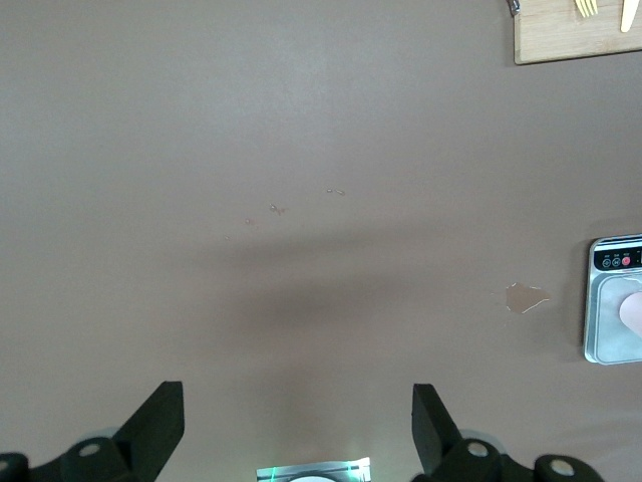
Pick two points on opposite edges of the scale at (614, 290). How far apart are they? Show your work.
Physical size ≈ 19.8 cm
Opposite edges: (612, 237), (612, 364)
Size in the image = 364 - 237 = 127 px
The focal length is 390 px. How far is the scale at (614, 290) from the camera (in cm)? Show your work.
Depth = focal length · physical size / size in the image = 390 · 19.8 / 127 = 60.8 cm
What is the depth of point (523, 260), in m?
0.583
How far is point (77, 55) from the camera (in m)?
0.497
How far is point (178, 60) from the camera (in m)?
0.503
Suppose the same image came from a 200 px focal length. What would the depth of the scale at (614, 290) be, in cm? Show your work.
Depth = focal length · physical size / size in the image = 200 · 19.8 / 127 = 31.2 cm
